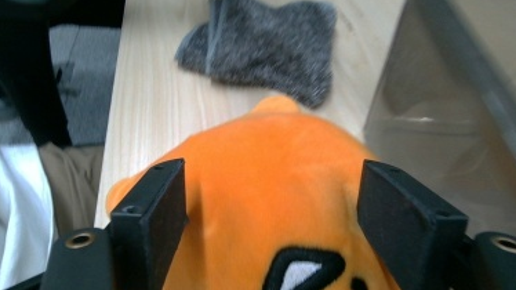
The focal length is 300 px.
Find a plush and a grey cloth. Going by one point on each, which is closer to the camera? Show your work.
Plush: pixel (276, 263), depth ≈ 7.7 cm
Grey cloth: pixel (261, 44), depth ≈ 26.6 cm
Depths: 7.7 < 26.6
Answer: plush
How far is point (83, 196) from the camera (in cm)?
29.9
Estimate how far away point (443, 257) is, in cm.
6.3
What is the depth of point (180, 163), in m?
0.091
